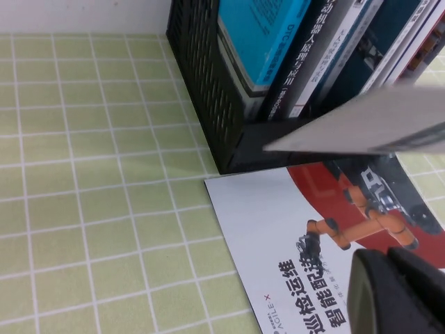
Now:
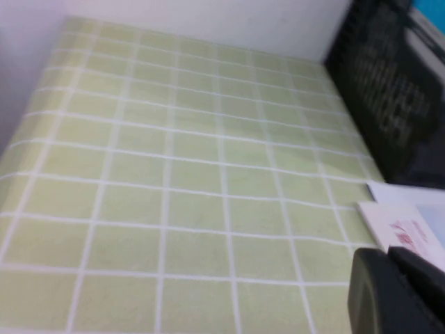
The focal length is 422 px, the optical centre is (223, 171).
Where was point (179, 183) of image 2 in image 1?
[37, 225]
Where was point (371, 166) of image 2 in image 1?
[208, 157]
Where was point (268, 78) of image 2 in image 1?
[112, 71]
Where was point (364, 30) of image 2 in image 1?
[193, 19]
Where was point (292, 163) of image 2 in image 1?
[139, 173]
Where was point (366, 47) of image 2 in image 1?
[196, 38]
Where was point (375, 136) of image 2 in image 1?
[209, 127]
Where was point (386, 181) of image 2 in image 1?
[219, 171]
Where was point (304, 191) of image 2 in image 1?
[151, 200]
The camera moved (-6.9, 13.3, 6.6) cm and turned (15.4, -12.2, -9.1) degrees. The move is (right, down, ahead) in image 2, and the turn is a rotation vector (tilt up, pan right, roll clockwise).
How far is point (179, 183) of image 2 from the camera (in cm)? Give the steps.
Match in image 1: (37, 225)
Lens distortion: small
Without the rotation = (37, 225) rotated by (-15.4, 12.2, 9.1) degrees = (114, 315)
Shift in y = 315 - 183 = 132 px
Pixels from centre = 315 - 171 = 144 px
Depth = (focal length * move down - pixels from centre * move ahead) / shift = (422 * 13.3 - 144 * 6.6) / 132 = (5612.6 - 950.4) / 132 = 4662.2 / 132 = 35.3 cm
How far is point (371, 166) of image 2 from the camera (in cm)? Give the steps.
Match in image 1: (208, 157)
Lens distortion: small
Without the rotation = (208, 157) rotated by (-15.4, 12.2, 9.1) degrees = (293, 278)
Shift in y = 278 - 166 = 112 px
Pixels from centre = 278 - 171 = 107 px
Depth = (focal length * move down - pixels from centre * move ahead) / shift = (422 * 13.3 - 107 * 6.6) / 112 = (5612.6 - 706.2) / 112 = 4906.4 / 112 = 43.8 cm
